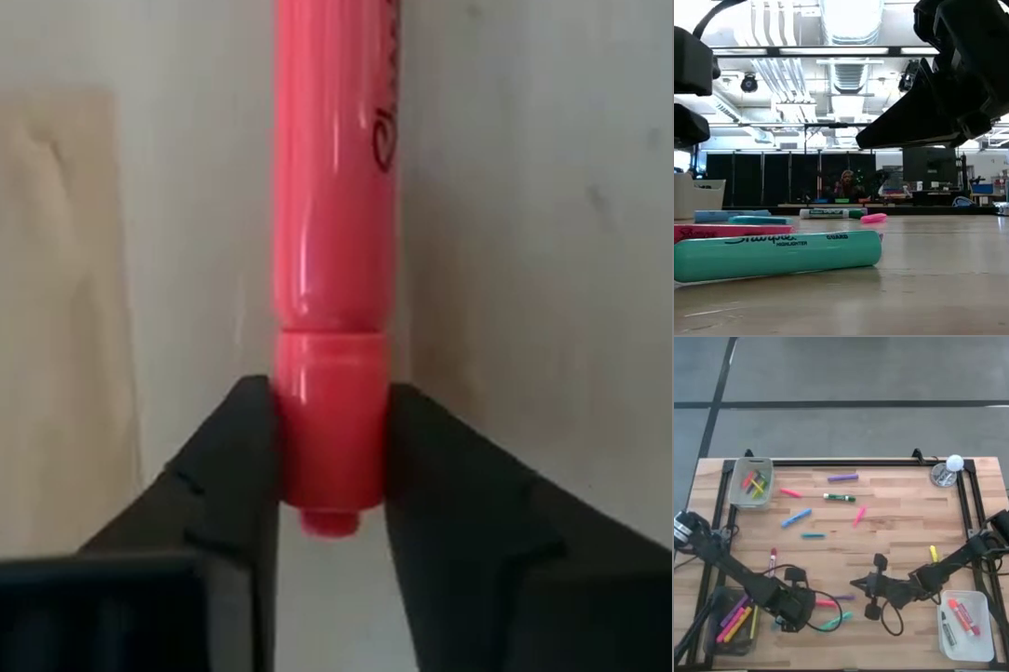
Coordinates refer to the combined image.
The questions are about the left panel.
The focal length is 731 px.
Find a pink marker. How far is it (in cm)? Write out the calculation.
Pixel: (338, 144)
Edge pixels: (276, 205), (393, 207)
Span in pixels = √((393 − 276)² + (207 − 205)²) = 117 px
True span ≈ 1.5 cm
Depth = focal length × true span ÷ span in pixels = 731 × 1.5 ÷ 117 = 9.4 cm
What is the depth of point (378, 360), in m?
0.093
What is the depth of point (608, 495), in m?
0.103
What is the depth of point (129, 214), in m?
0.110
